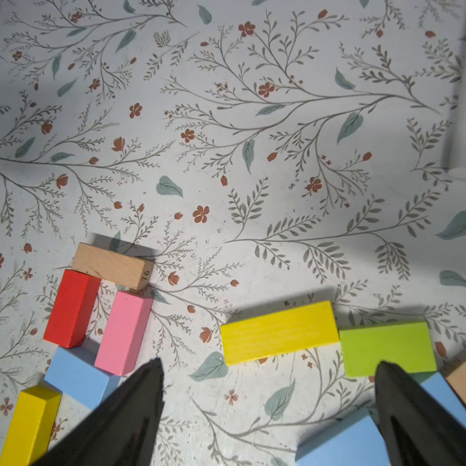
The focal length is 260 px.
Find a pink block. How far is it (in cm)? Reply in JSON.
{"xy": [121, 338], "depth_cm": 22.2}
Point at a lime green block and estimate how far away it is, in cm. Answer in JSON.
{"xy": [398, 343], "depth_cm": 18.3}
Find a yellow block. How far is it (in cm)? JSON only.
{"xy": [297, 329], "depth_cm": 19.8}
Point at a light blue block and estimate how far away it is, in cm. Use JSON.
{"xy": [87, 384], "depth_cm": 21.9}
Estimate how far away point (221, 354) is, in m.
0.218
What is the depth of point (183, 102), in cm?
27.9
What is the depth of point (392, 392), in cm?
8.4
